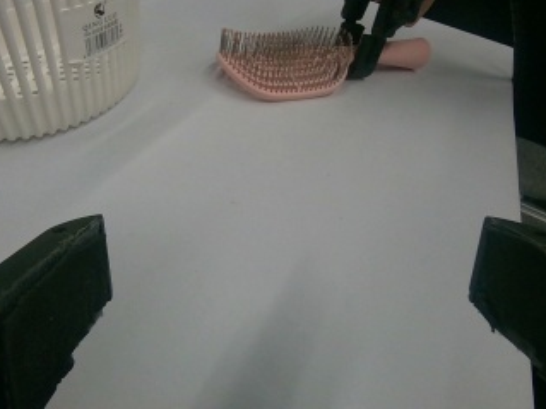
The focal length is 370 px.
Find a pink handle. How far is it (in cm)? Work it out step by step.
Location: (406, 53)
Edge pixels: (404, 40), (404, 67)
Span in pixels = 67 - 40 = 27 px
Real span: about 2.6 cm
Distance from the camera = focal length * real span / span in pixels = 370 * 2.6 / 27 = 35.6 cm
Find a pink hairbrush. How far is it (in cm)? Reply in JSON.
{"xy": [288, 65], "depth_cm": 32.4}
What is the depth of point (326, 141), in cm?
28.0
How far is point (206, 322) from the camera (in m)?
0.17
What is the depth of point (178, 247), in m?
0.20
